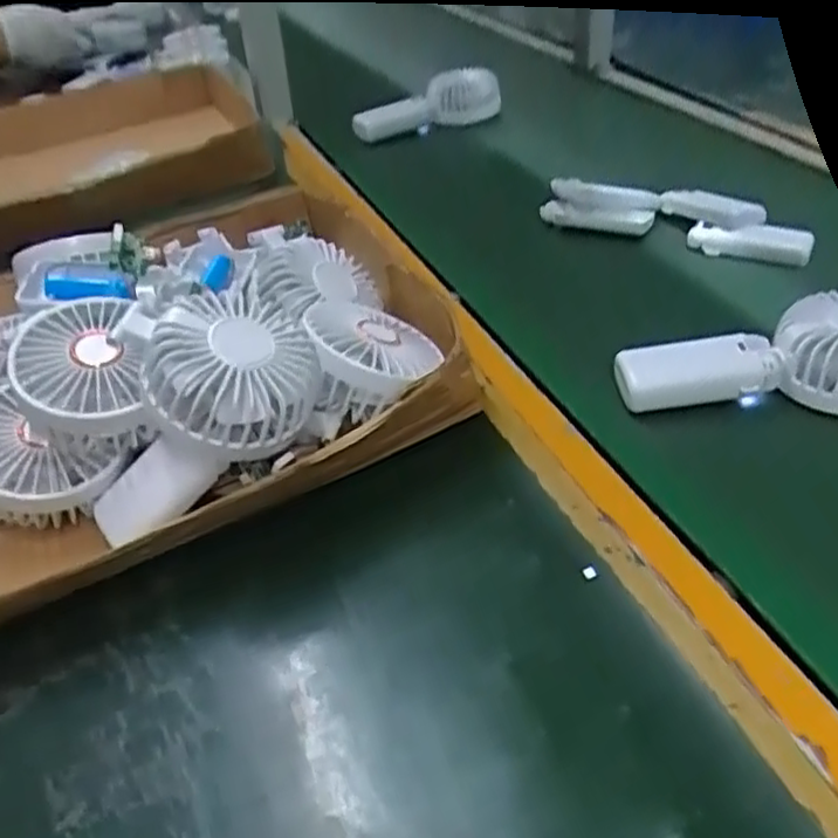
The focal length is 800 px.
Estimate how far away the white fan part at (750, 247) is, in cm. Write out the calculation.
Endpoints: (687, 234), (813, 249)
True size ≈ 10.4 cm
Size in pixels = √((813 - 687)² + (249 - 234)²) = 127 px
Distance = focal length · true size / size in pixels = 800 · 10.4 / 127 = 65.5 cm
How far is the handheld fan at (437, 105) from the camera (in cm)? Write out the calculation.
Endpoints: (352, 117), (500, 90)
True size ≈ 17.6 cm
Size in pixels = √((500 - 352)² + (117 - 90)²) = 150 px
Distance = focal length · true size / size in pixels = 800 · 17.6 / 150 = 93.9 cm
